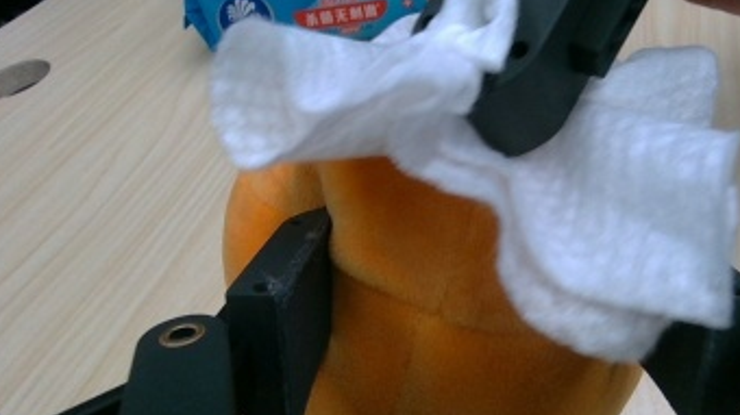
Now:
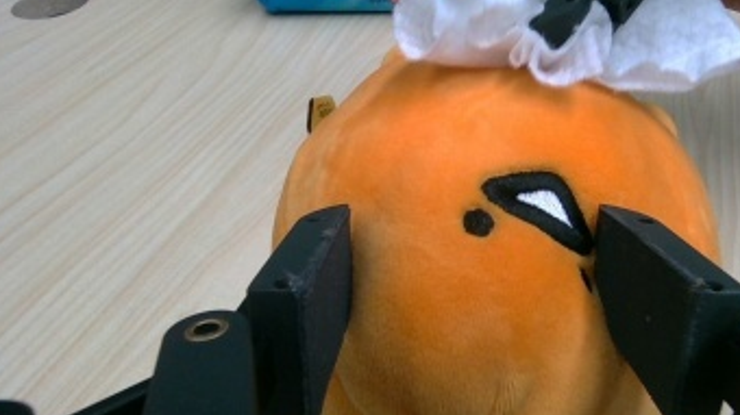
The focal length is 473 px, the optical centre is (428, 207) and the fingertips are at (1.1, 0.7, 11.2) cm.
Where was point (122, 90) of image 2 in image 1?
[84, 164]
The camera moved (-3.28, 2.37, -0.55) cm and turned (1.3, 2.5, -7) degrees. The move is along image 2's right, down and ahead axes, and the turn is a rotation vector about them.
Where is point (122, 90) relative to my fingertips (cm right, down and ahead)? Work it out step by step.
In image 1: (84, 164)
Lens distortion: small
With the camera's turn undone = (84, 164) rotated by (-1.3, -2.5, 7) degrees = (60, 129)
Disparity in x = 60 − 122 = -62 px
Pixels from centre = 60 − 428 = -368 px
Depth = (focal length × move right − pixels from centre × move ahead) ÷ disparity = (473 × (-3.28) − (-368) × (-0.55)) ÷ (-62) = (-1551.44 − 202.4) ÷ (-62) = -1753.84 ÷ (-62) = 28.3 cm
Right of the camera ≈ -18.5 cm
Down from the camera ≈ -7.1 cm
From the fingertips = (right, down, depth) − fingertips = (-18.5, -7.1, 28.3) − (1.1, 0.7, 11.2) = (-19.6, -7.8, 17.1) cm
Would closing now pinch that exact spot? no
